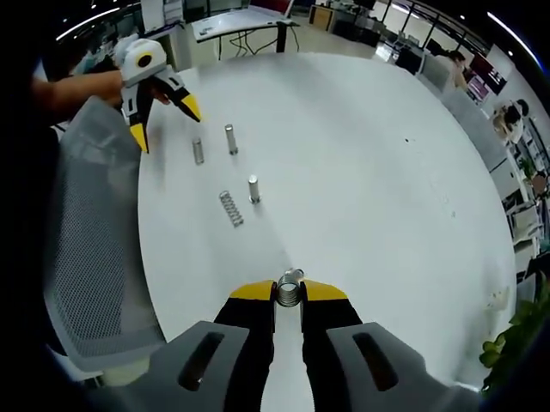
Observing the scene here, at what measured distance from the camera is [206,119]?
0.32 metres

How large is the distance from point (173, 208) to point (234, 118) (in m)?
0.20

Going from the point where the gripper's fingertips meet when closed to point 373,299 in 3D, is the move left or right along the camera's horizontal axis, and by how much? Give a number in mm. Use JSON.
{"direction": "right", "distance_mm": 126}

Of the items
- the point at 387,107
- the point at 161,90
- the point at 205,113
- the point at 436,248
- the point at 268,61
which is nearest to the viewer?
the point at 161,90

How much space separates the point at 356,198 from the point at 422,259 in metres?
0.17

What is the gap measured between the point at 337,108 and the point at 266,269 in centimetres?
36.3

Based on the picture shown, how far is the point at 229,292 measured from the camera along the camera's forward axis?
0.20 metres

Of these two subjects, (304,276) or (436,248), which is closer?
(304,276)

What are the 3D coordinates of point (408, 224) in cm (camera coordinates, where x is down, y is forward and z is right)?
(3.7, 26.3, 22.1)

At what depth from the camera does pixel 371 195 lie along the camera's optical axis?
0.28 meters

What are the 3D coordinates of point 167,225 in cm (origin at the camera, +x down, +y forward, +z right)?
(3.2, 22.9, -16.9)

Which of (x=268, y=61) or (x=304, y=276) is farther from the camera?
(x=268, y=61)

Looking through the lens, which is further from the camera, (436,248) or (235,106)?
(235,106)

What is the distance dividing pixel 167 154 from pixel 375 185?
1.233 feet

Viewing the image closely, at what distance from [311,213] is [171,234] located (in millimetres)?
205

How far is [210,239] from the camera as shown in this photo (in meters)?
0.23

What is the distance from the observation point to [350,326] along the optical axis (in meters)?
0.05

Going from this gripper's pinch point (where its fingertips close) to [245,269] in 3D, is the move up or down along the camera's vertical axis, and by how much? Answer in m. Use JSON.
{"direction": "down", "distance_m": 0.023}

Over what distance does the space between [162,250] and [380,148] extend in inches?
16.86

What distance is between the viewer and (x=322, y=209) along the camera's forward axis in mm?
260

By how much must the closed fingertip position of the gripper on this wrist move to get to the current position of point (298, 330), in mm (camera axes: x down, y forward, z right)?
(100, 64, 17)

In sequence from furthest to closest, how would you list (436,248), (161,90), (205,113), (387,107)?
1. (387,107)
2. (205,113)
3. (436,248)
4. (161,90)

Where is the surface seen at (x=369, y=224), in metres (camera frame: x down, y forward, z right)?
(0.032, 0.256, 0.133)

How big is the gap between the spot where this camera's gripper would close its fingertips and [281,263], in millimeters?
101

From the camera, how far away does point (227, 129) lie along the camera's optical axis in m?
0.23

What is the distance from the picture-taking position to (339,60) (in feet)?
1.67

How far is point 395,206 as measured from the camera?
27.4cm
